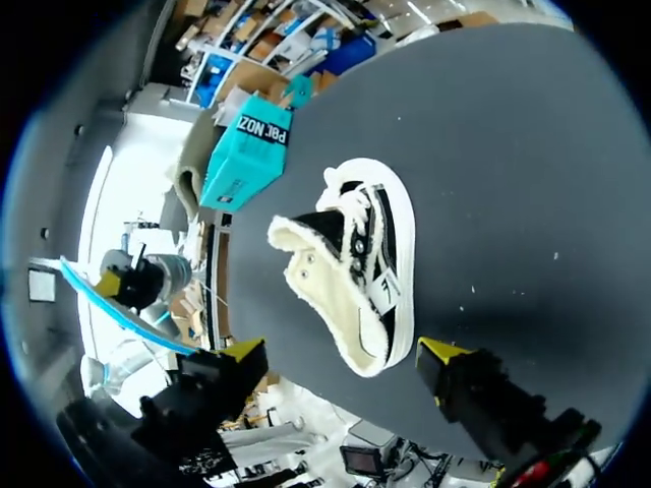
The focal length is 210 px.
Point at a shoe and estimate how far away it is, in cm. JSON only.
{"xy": [361, 276], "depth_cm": 18.2}
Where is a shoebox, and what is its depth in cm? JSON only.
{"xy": [249, 153], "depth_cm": 41.1}
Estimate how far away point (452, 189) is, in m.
0.205
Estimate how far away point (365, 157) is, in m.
0.299
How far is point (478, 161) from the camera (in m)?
0.181
